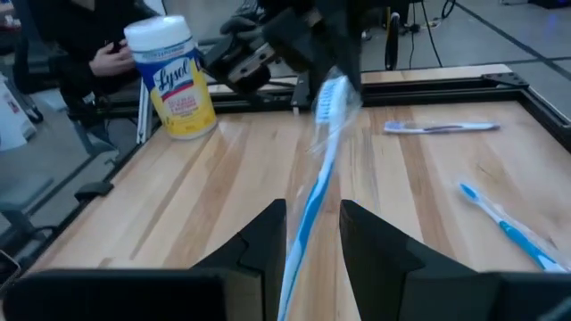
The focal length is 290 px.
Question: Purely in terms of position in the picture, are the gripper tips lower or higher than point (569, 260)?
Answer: higher

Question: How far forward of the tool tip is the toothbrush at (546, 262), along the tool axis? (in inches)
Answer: 5.3

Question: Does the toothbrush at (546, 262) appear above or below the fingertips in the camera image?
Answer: below

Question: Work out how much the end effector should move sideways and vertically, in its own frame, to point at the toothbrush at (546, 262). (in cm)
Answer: right: 24.6 / down: 13.8

